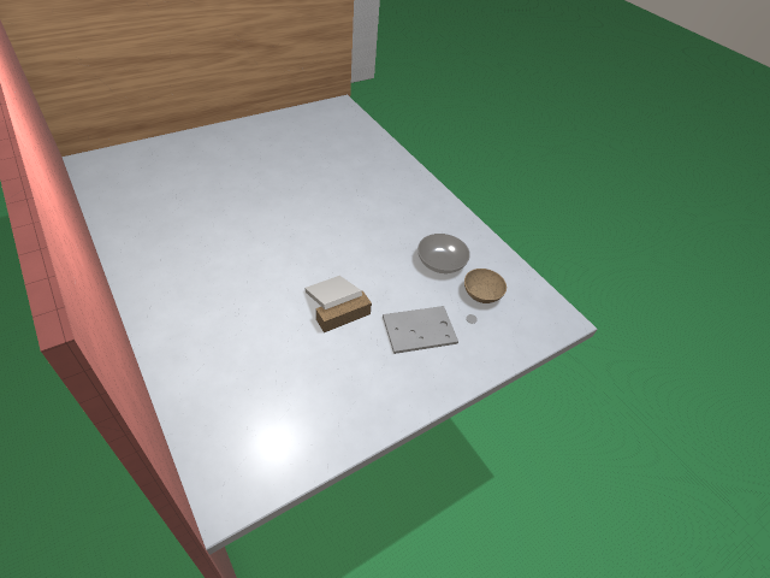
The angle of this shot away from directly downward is 42 deg.
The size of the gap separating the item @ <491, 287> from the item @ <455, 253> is 1.9 cm.
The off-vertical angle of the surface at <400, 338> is 90 deg.
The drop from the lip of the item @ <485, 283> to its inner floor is 3.1 cm.
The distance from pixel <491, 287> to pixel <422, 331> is 21.1 cm.
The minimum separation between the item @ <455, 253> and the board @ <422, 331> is 8.3 cm.
